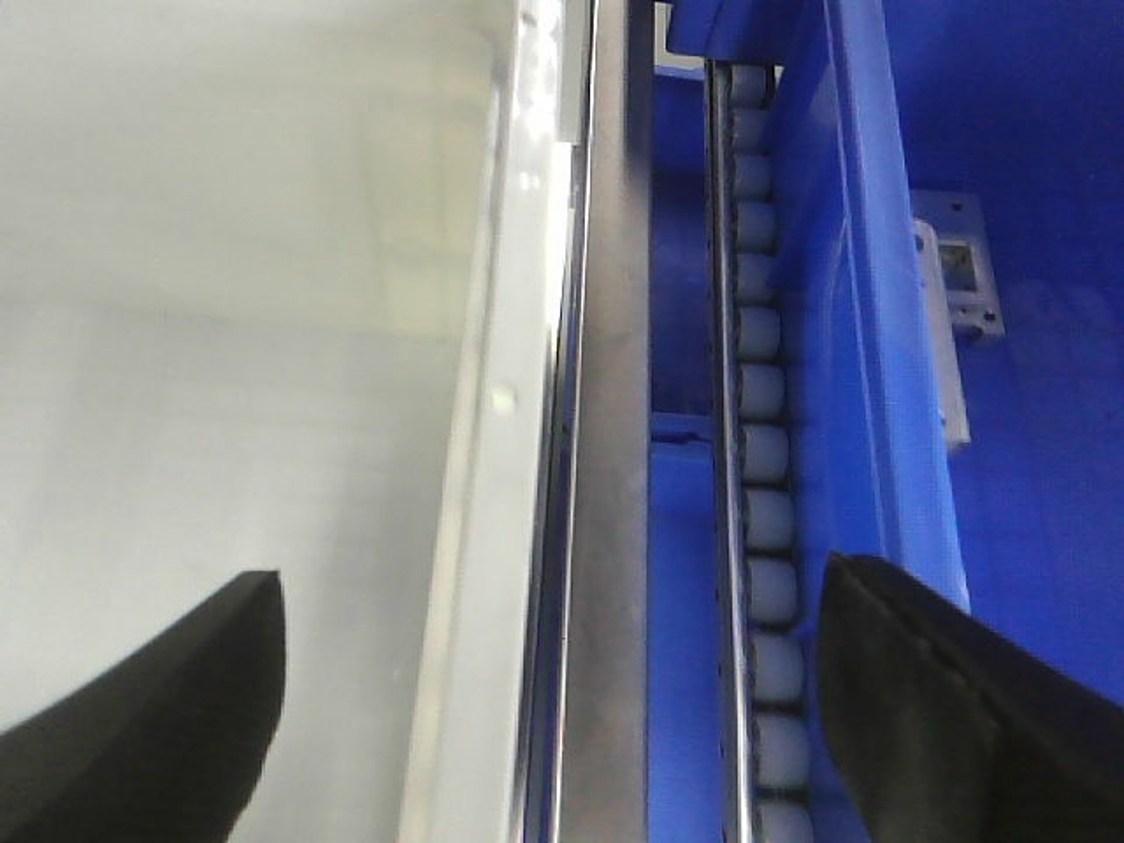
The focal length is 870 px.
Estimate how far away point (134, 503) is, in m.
0.40
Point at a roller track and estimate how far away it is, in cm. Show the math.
Location: (759, 592)
Endpoints: (718, 454), (790, 452)
Apparent size = √((790 - 718)² + (454 - 452)²) = 72 px
Real size ≈ 3.6 cm
Depth = focal length × real size / apparent size = 870 × 3.6 / 72 = 43.5 cm
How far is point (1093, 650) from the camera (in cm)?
41.1
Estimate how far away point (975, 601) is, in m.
0.42
